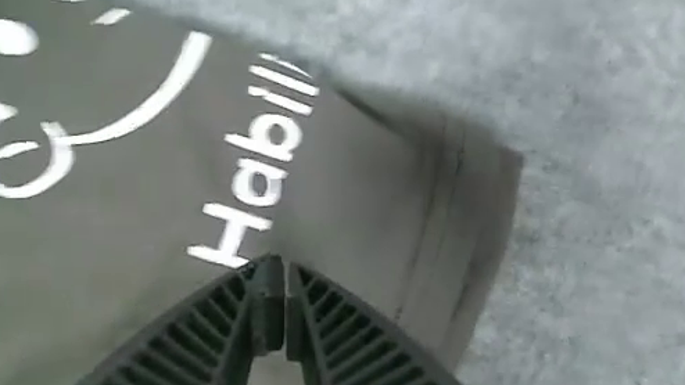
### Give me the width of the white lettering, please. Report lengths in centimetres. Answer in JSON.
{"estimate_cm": 1.6}

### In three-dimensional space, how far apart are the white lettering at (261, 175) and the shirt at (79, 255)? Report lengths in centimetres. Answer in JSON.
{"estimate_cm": 5.8}

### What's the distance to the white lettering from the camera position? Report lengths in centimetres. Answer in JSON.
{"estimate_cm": 19.7}

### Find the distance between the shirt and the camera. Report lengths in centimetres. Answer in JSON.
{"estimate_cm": 18.4}

